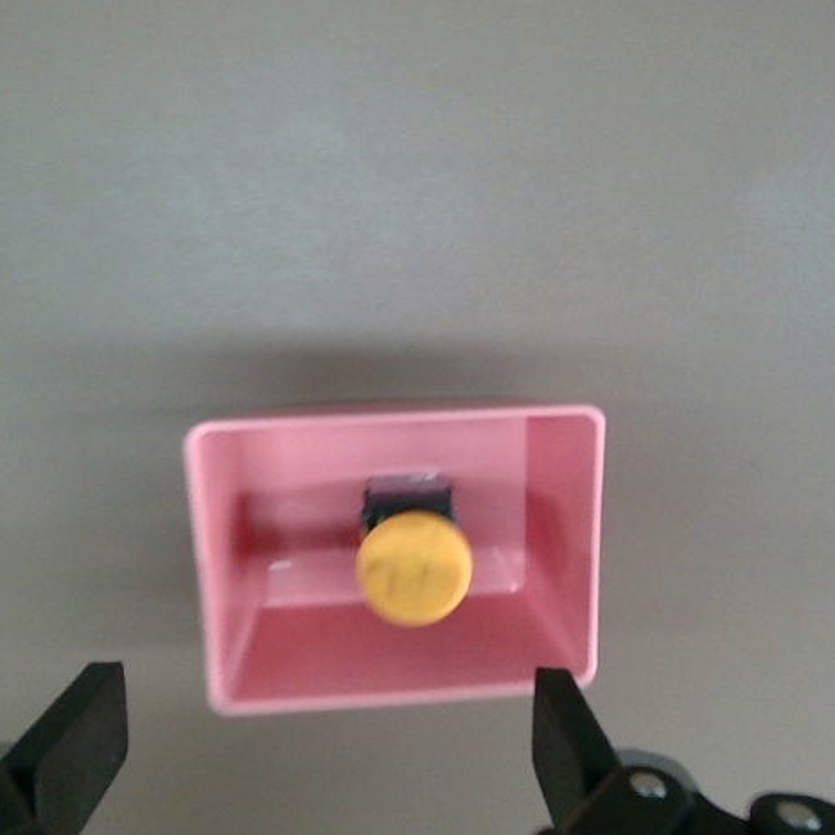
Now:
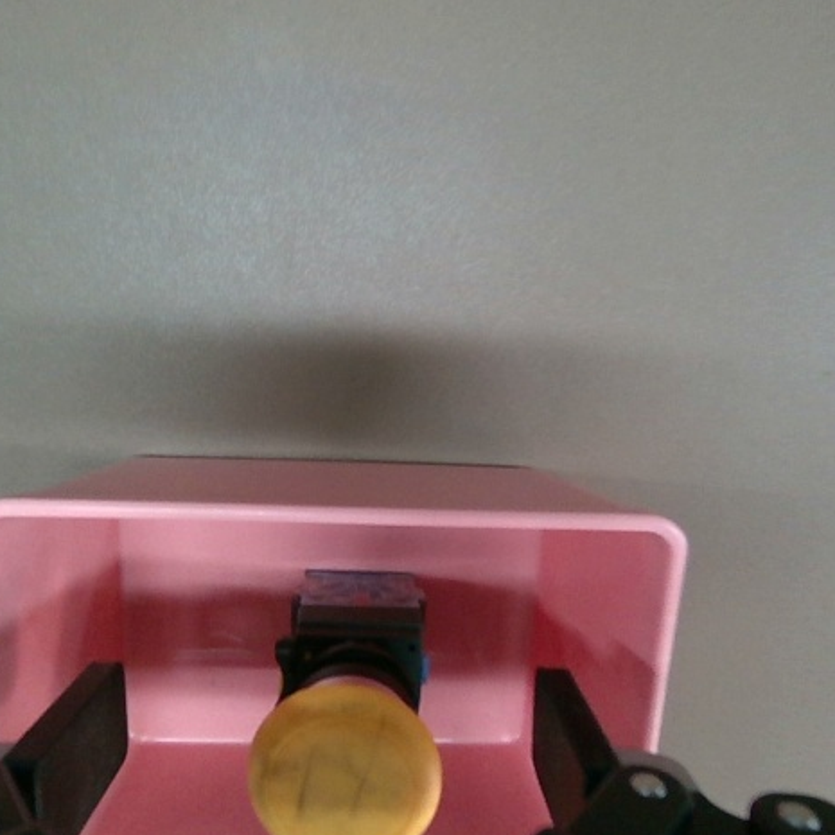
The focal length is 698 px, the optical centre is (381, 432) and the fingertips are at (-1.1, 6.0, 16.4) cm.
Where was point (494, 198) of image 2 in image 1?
[477, 217]
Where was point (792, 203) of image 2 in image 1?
[678, 203]
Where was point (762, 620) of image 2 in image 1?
[681, 494]
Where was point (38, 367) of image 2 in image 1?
[184, 354]
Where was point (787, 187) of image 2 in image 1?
[673, 193]
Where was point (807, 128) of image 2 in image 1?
[682, 152]
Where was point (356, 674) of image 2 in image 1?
[415, 514]
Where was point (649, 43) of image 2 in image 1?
[570, 106]
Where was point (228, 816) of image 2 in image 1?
[331, 639]
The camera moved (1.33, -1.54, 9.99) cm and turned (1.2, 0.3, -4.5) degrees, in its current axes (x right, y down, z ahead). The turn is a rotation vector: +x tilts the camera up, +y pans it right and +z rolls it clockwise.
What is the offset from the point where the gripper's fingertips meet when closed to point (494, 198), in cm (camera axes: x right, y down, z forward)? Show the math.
Match in image 1: (477, 217)
Lens distortion: small
With the camera's turn undone = (477, 217) rotated by (-1.2, -0.3, 4.5) degrees = (489, 241)
Disparity in y = 241 - 198 = 43 px
Pixels from centre = 241 - 432 = -191 px
Depth = (focal length · move down - pixels from centre · move ahead) / disparity = (698 · (-1.54) - (-191) · 9.99) / 43 = (-1074.92 - (-1908.09)) / 43 = 833.17 / 43 = 19.4 cm
Right of the camera = (x - centre x) · depth / focal length = (494 - 381) · 19.4 / 698 = 3.1 cm
Down from the camera = (y - centre y) · depth / focal length = (198 - 432) · 19.4 / 698 = -6.5 cm
From the fingertips = (right, down, depth) - fingertips = (3.1, -6.5, 19.4) - (-1.1, 6.0, 16.4) = (4.2, -12.5, 3.0) cm
Between the fingers? no
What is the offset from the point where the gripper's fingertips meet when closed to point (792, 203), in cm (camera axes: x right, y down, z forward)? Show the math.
Match in image 1: (678, 203)
Lens distortion: small
With the camera's turn undone = (678, 203) rotated by (-1.2, -0.3, 4.5) degrees = (688, 243)
Disparity in x = 688 - 792 = -104 px
Pixels from centre = 688 - 381 = 307 px
Depth = (focal length · move right - pixels from centre · move ahead) / disparity = (698 · 1.33 - 307 · 9.99) / (-104) = (928.34 - 3066.93) / (-104) = -2138.59 / (-104) = 20.6 cm
Right of the camera ≈ 12.3 cm
Down from the camera ≈ -6.8 cm
From the fingertips = (right, down, depth) - fingertips = (12.3, -6.8, 20.6) - (-1.1, 6.0, 16.4) = (13.4, -12.8, 4.2) cm
Between the fingers? no
